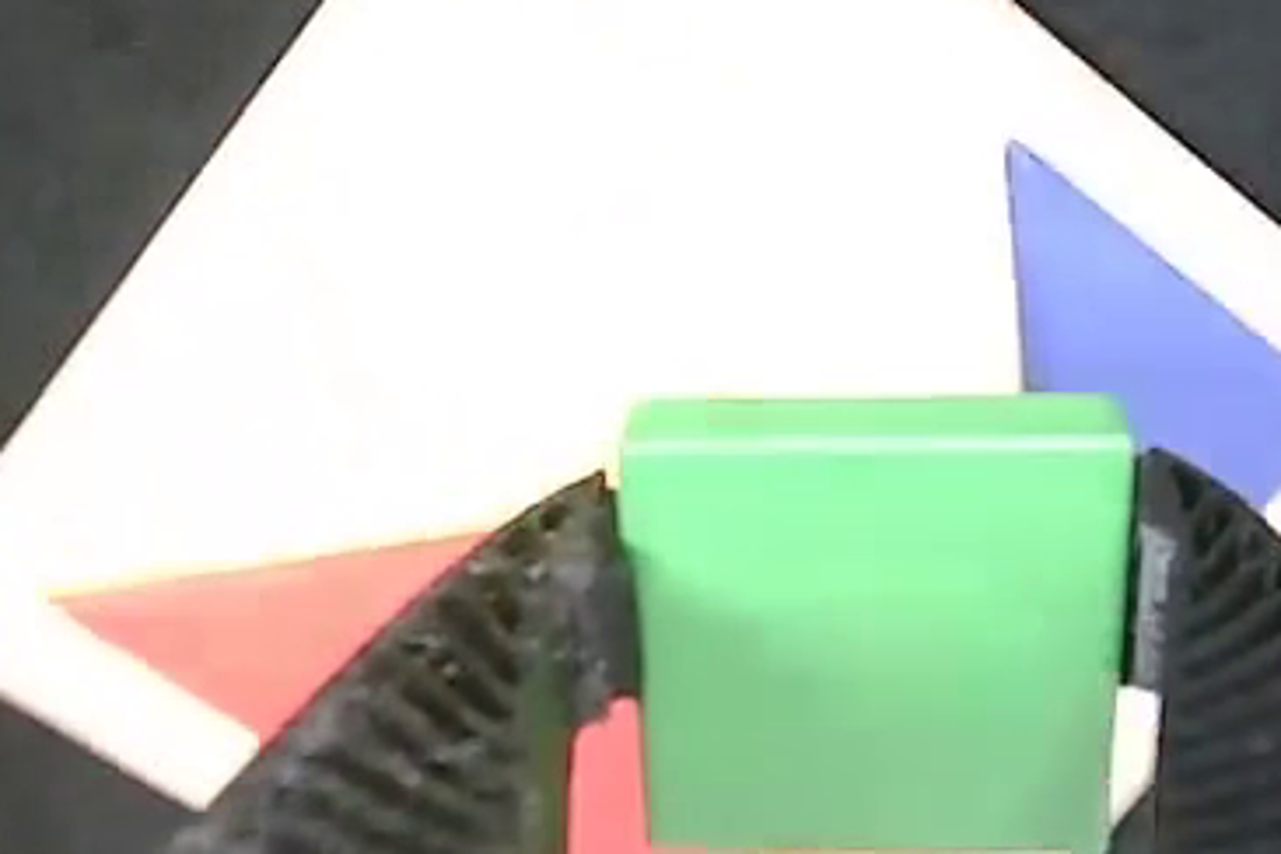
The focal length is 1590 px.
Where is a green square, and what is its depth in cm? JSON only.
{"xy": [876, 635], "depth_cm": 12.8}
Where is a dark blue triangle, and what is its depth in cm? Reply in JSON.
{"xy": [1149, 316], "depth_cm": 17.4}
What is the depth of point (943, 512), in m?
0.125
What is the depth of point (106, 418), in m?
0.163
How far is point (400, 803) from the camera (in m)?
0.094
